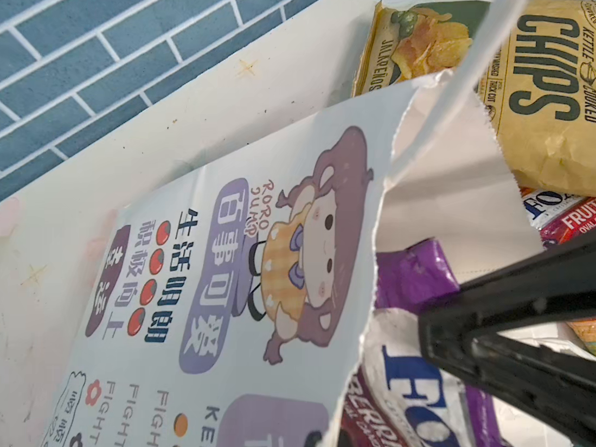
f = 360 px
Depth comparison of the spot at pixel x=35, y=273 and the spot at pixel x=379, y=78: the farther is the spot at pixel x=35, y=273.
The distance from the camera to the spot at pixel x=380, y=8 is 41.6cm.
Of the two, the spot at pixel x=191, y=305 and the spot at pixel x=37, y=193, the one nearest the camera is the spot at pixel x=191, y=305.
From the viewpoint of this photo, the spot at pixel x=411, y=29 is 36.3cm away.
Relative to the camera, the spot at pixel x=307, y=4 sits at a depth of 52.6cm.
